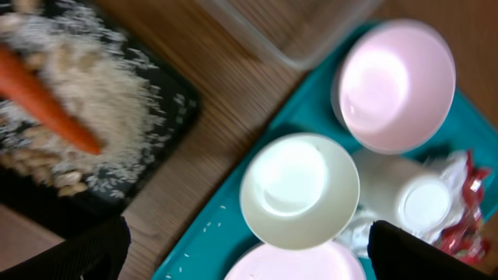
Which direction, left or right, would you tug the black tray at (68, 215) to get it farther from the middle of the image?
left
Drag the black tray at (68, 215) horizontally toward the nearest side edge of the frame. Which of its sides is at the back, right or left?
right
